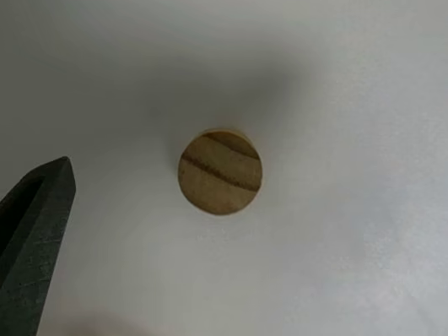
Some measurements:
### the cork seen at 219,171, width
about 3.2 cm

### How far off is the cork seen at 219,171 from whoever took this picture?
about 20.7 cm

